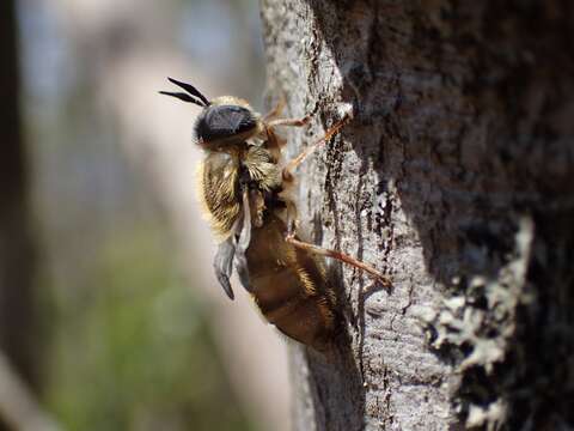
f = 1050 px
Tell me how far into the scene the insect sits, measured from the camera.
Answer:
About 5.4 cm
Where along the depth axis is pixel x=447, y=332, counting from the camera?
Answer:
About 3.9 cm
what's the real distance the insect at x=263, y=217 to pixel x=449, y=172
Answer:
About 1.8 cm
What's the distance from my viewpoint to pixel x=449, y=172?
Answer:
About 3.8 cm
If I drew a straight line from pixel x=531, y=77 to pixel x=447, y=332, how long would it be?
Answer:
About 1.0 cm
Pixel x=556, y=93 is how far from the camera?
Answer:
About 3.5 cm
